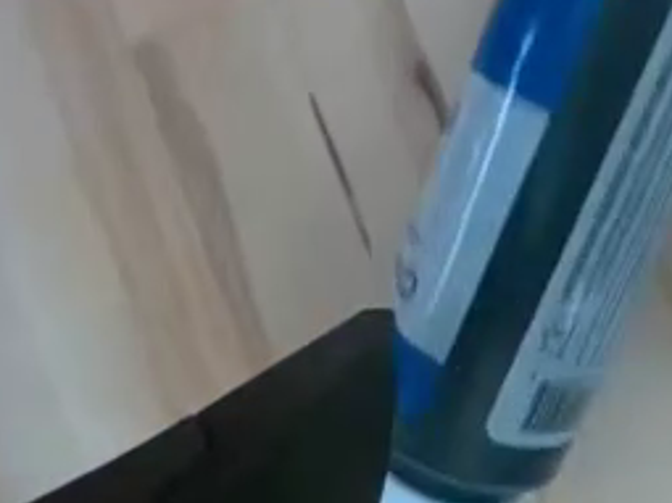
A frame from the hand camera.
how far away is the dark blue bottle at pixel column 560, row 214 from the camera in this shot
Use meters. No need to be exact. 0.11 meters from the camera.
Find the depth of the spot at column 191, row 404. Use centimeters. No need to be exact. 18 centimeters or so.
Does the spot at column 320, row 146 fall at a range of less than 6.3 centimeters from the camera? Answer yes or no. no
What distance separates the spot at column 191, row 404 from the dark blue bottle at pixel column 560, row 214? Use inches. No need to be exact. Just about 4 inches.
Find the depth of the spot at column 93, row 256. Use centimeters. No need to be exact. The camera is 18 centimeters from the spot at column 93, row 256.
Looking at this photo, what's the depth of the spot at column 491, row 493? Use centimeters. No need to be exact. 12 centimeters or so.
